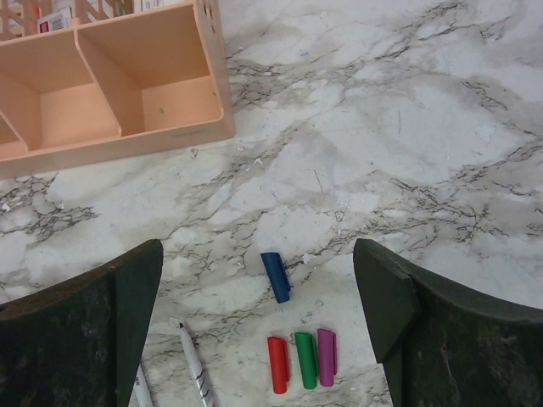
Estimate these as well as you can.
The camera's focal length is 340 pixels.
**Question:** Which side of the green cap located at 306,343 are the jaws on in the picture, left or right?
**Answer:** left

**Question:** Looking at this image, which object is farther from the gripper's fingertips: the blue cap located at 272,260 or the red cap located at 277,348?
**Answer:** the red cap

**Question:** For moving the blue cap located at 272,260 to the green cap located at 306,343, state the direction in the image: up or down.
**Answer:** down

